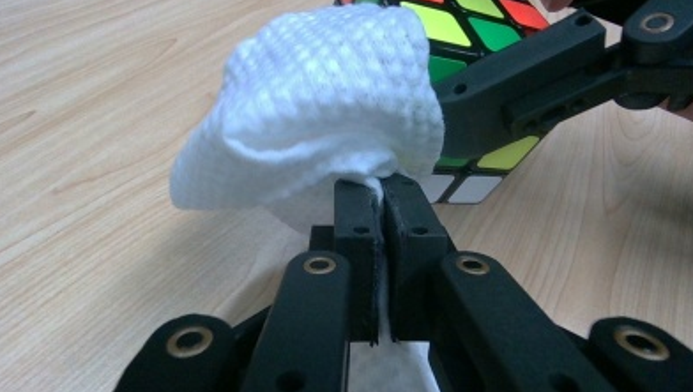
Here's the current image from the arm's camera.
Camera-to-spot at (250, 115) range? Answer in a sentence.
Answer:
Relative to the camera, the spot at (250, 115) sits at a depth of 79 millimeters.
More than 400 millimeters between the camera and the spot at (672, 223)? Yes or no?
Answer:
No.
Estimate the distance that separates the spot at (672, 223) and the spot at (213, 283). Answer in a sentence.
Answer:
The spot at (672, 223) and the spot at (213, 283) are 240 millimeters apart.
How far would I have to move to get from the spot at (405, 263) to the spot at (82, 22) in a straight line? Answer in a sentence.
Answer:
As the crow flies, the spot at (405, 263) to the spot at (82, 22) is 298 millimeters.
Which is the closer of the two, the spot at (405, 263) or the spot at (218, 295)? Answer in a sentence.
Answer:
Weighing the spot at (405, 263) against the spot at (218, 295) for camera distance, the nearer is the spot at (405, 263).
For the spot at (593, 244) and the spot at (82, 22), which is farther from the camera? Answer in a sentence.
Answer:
As for the spot at (593, 244) and the spot at (82, 22), the farther away is the spot at (82, 22).
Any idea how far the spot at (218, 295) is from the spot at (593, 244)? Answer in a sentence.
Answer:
The spot at (218, 295) and the spot at (593, 244) sit about 182 millimeters from each other.
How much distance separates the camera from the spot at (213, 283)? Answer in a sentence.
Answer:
The spot at (213, 283) is at a depth of 159 millimeters.
